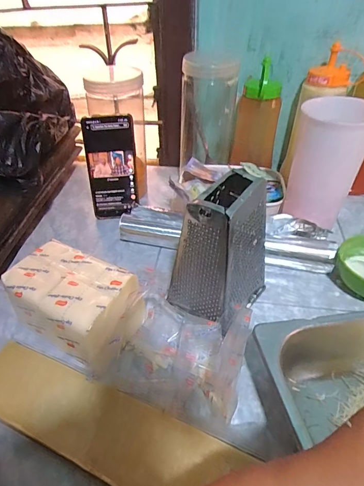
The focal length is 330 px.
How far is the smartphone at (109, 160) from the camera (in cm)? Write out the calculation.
Edges: (106, 115), (116, 217)
Real size parallel to the image plane: about 16.3 cm
Size in pixels = sqrt((116 - 106)^2 + (217 - 115)^2) = 102 px
Depth = focal length * real size / size in pixels = 330 * 16.3 / 102 = 52.7 cm
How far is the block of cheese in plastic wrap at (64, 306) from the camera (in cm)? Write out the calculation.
Edges: (11, 266), (124, 346)
Real size parallel to the image plane: about 15.9 cm
Size in pixels = sqrt((124 - 11)^2 + (346 - 266)^2) = 138 px
Depth = focal length * real size / size in pixels = 330 * 15.9 / 138 = 38.0 cm
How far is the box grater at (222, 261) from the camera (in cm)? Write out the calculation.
Edges: (242, 170), (209, 320)
Real size parallel to the image plane: about 17.2 cm
Size in pixels = sqrt((242 - 209)^2 + (320 - 170)^2) = 154 px
Depth = focal length * real size / size in pixels = 330 * 17.2 / 154 = 36.9 cm
